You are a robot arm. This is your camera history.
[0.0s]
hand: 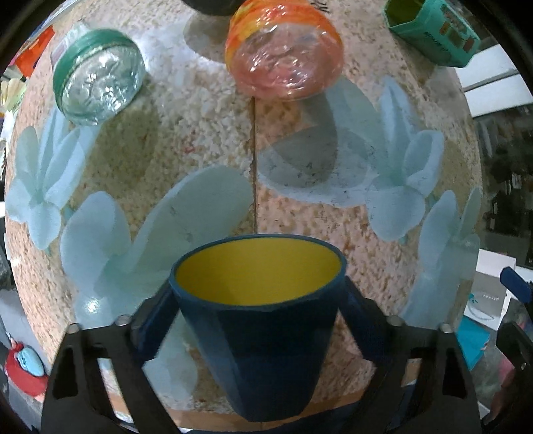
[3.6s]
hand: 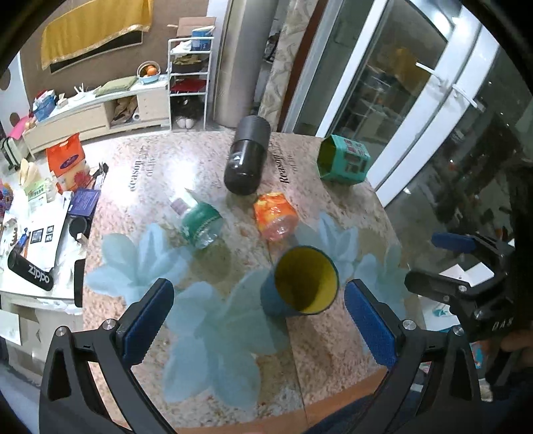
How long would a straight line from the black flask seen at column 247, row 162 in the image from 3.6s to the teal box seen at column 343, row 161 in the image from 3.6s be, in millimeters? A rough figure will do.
199 mm
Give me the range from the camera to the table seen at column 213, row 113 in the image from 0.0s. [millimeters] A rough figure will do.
116 mm
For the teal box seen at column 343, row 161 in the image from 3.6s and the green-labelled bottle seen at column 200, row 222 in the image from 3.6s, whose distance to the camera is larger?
the teal box
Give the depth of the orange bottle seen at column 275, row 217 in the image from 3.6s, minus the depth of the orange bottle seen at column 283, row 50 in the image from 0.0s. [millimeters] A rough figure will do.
225 mm
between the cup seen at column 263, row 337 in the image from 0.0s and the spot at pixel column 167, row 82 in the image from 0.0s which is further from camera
the spot at pixel column 167, row 82 in the image from 0.0s
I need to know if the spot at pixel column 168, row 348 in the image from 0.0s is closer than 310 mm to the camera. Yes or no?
yes
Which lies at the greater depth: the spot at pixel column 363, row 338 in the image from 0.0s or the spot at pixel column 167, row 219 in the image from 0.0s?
the spot at pixel column 167, row 219 in the image from 0.0s
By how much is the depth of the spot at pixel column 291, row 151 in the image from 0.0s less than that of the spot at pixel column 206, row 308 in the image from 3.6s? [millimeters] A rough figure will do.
141 mm
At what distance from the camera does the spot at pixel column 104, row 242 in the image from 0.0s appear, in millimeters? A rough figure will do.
115 mm
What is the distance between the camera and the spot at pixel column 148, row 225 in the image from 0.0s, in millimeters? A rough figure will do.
118 mm
